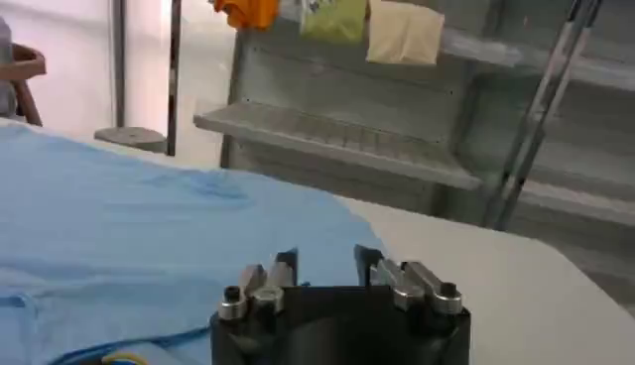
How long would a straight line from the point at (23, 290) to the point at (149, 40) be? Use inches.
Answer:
66.7 inches
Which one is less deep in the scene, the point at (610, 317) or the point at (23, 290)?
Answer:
the point at (23, 290)
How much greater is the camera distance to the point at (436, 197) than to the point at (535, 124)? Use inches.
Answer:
21.1 inches
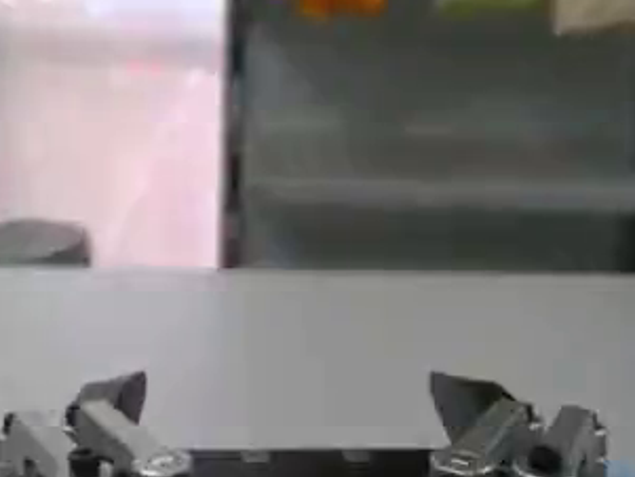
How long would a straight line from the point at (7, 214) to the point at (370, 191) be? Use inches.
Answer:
41.1 inches
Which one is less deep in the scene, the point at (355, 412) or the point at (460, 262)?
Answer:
the point at (355, 412)
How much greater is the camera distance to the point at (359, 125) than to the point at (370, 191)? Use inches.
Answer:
13.7 inches
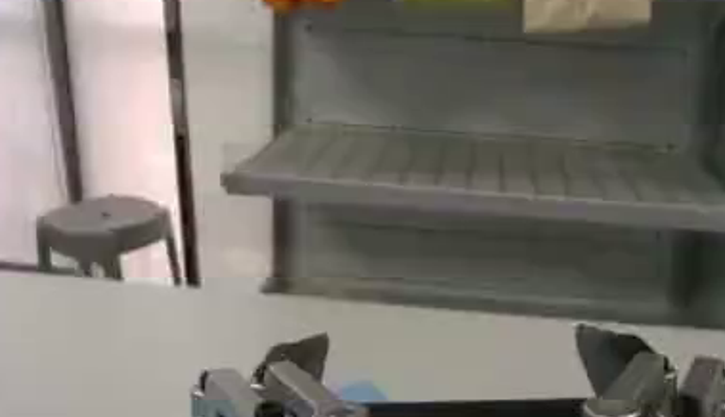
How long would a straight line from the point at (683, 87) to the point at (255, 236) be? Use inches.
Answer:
40.3 inches
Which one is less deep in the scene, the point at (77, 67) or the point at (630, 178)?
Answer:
the point at (630, 178)
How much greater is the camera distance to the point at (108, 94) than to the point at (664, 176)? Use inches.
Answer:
26.3 inches
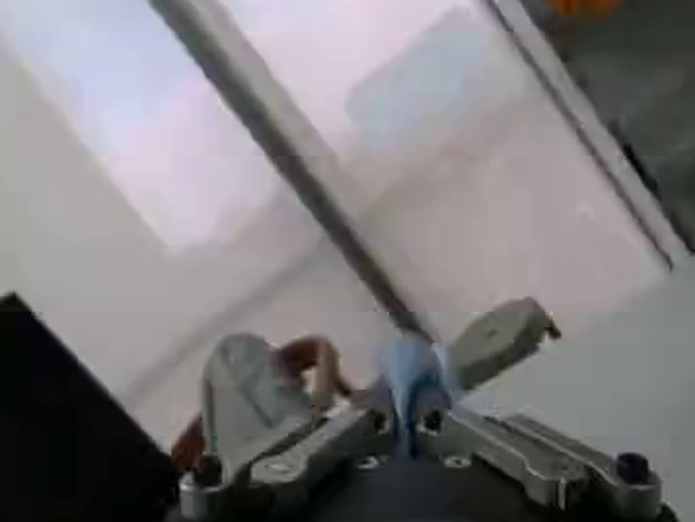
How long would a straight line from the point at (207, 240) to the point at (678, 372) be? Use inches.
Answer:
65.3 inches
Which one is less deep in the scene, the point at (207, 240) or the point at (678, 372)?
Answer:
the point at (678, 372)
